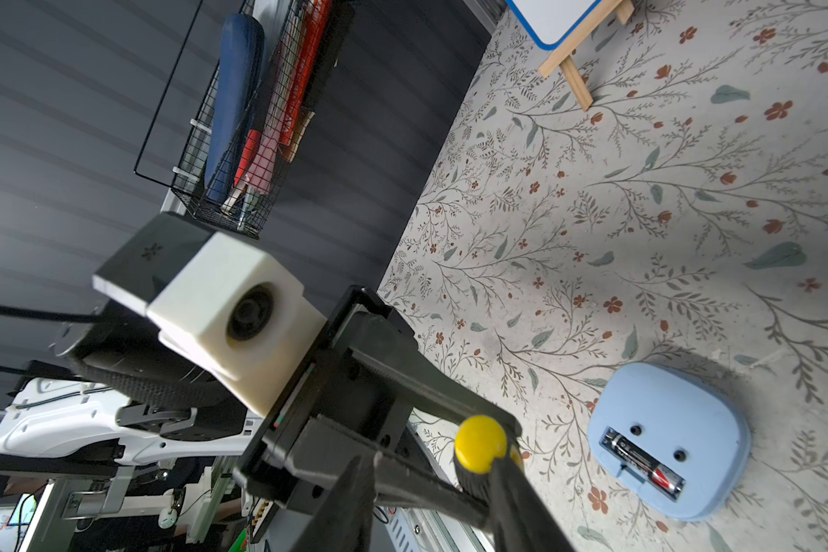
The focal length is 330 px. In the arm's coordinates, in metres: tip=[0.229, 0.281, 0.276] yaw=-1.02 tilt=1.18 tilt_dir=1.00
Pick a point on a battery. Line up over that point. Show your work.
Battery: at (643, 463)
Going straight down, the gripper lands at: (477, 475)
Error right in the image ~ -0.018 m (measured in the arm's xy plane; from this camera angle, the point appears right of the landing spot)
Error up in the image ~ 0.013 m
Image right, in the arm's axes = (cos(yaw), sin(yaw)) = (cos(-1.02), sin(-1.02)) = (0.523, -0.852)
Image up, in the arm's axes = (-sin(yaw), cos(yaw)) = (0.852, 0.523)
Move = error right * image right + error up * image up = -0.018 * (0.523, -0.852) + 0.013 * (0.852, 0.523) = (0.002, 0.022) m
Target = tip + move = (0.229, 0.281) + (0.002, 0.022) = (0.231, 0.303) m
Distance to move = sqrt(0.002**2 + 0.022**2) = 0.022 m
Lined up before the move (within 0.02 m)? 0.022 >= 0.02, so no
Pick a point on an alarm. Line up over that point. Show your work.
Alarm: at (689, 405)
Going straight down, the gripper lands at: (477, 475)
Error right in the image ~ 0.024 m
Error up in the image ~ 0.046 m
Image right, in the arm's axes = (cos(yaw), sin(yaw)) = (cos(-1.02), sin(-1.02)) = (0.523, -0.852)
Image up, in the arm's axes = (-sin(yaw), cos(yaw)) = (0.852, 0.523)
Move = error right * image right + error up * image up = 0.024 * (0.523, -0.852) + 0.046 * (0.852, 0.523) = (0.052, 0.004) m
Target = tip + move = (0.229, 0.281) + (0.052, 0.004) = (0.281, 0.285) m
Distance to move = sqrt(0.052**2 + 0.004**2) = 0.052 m
Lined up before the move (within 0.02 m)? 0.052 >= 0.02, so no
